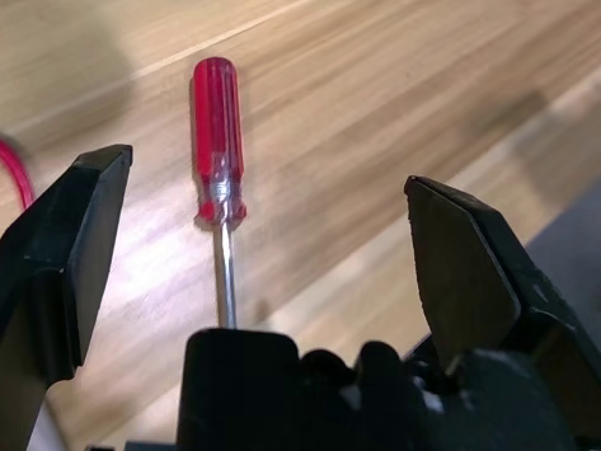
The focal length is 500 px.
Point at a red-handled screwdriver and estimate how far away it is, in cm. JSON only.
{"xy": [220, 163], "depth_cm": 23.6}
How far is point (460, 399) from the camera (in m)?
0.06
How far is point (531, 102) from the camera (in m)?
0.30
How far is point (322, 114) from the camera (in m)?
0.27
